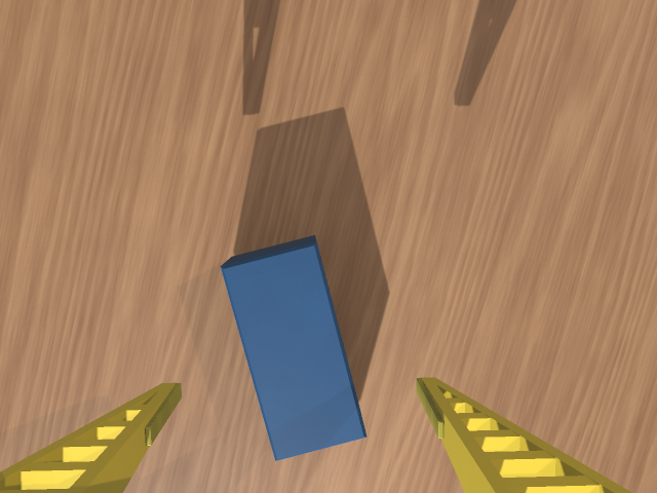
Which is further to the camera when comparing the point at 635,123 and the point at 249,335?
the point at 635,123

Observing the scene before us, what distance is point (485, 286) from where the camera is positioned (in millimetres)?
220

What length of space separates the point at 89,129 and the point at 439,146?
0.143 meters

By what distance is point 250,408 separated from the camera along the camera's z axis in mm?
221

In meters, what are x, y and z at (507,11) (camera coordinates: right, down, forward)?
(0.073, -0.096, 0.208)

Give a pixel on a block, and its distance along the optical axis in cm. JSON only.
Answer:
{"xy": [294, 347], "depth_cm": 18.8}

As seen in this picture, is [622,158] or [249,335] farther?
[622,158]

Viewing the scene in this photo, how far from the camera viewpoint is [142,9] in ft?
0.663

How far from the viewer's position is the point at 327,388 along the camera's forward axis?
19.0 cm

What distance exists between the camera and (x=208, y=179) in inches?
8.27

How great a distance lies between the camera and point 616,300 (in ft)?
0.731

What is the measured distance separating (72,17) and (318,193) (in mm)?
119

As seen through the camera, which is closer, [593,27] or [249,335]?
[249,335]

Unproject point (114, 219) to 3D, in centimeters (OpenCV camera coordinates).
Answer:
(-8.8, -1.1, 21.0)

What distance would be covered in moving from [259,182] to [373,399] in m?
0.106

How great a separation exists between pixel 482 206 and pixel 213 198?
11.3 centimetres

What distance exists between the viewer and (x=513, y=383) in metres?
0.225

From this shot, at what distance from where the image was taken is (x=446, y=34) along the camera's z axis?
208 mm
